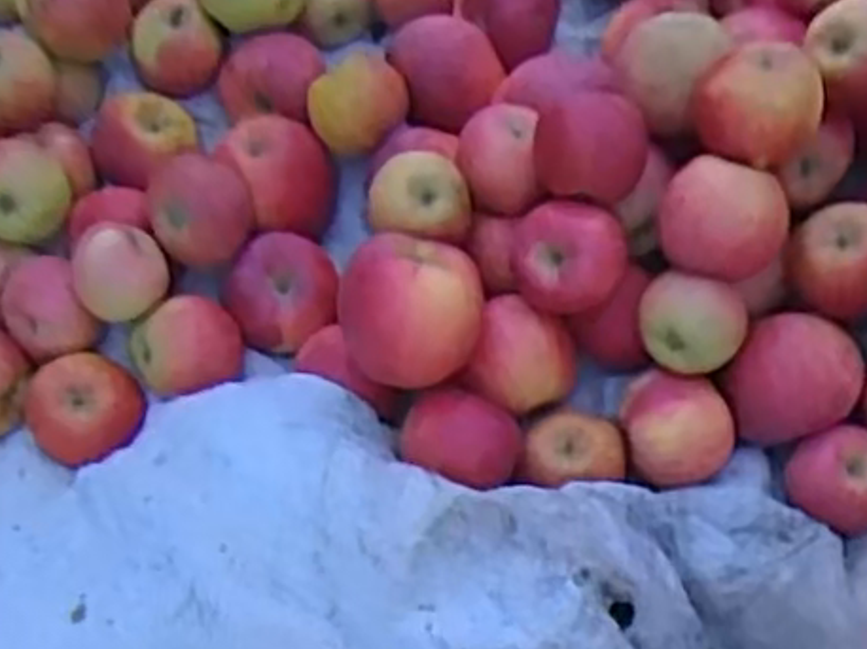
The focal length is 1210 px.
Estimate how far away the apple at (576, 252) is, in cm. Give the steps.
Endpoints: (510, 258), (628, 258)
True size: about 6.9 cm
Size in the image = 628 - 510 = 118 px
Depth = focal length * true size / size in the image = 1210 * 6.9 / 118 = 70.8 cm
